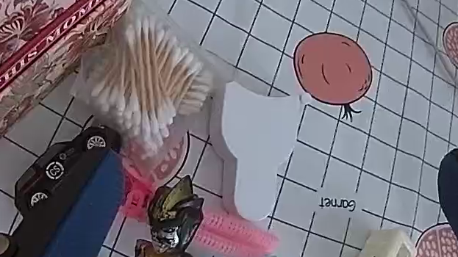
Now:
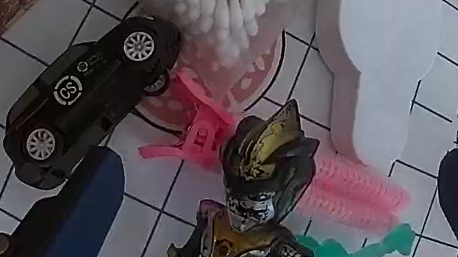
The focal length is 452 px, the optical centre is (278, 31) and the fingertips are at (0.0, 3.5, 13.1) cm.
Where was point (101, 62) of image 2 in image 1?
[74, 154]
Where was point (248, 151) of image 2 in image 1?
[161, 204]
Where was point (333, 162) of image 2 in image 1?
[221, 217]
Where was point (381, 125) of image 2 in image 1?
[254, 193]
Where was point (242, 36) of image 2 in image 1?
[159, 138]
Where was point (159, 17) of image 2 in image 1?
[107, 126]
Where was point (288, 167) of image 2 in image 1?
[184, 213]
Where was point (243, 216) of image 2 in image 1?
[160, 243]
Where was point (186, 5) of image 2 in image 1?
[123, 119]
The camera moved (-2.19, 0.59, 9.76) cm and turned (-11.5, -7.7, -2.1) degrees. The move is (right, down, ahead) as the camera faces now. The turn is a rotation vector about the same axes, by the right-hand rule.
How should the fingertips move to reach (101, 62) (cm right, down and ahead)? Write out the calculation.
Same point in image 1: (74, 154)
Lens distortion: too large to triangulate
Depth ~ 13.2 cm
Right of the camera ~ -5.5 cm
Down from the camera ~ 1.0 cm
Offset = (right, down, depth) - fingertips = (-5.5, 1.0, 13.2) - (0.0, 3.5, 13.1) = (-5.5, -2.5, 0.1) cm
Would the fingertips close on that exact spot? no
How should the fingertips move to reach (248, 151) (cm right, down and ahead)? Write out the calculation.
Same point in image 1: (161, 204)
Lens distortion: too large to triangulate
Depth ~ 12.3 cm
Right of the camera = (x - centre x) * depth / focal length = (248 - 278) * 12.3 / 452 = -0.8 cm
Down from the camera = (y - centre y) * depth / focal length = (151 - 31) * 12.3 / 452 = 3.3 cm
Offset = (right, down, depth) - fingertips = (-0.8, 3.3, 12.3) - (0.0, 3.5, 13.1) = (-0.8, -0.2, -0.8) cm
Would the fingertips close on that exact spot? yes
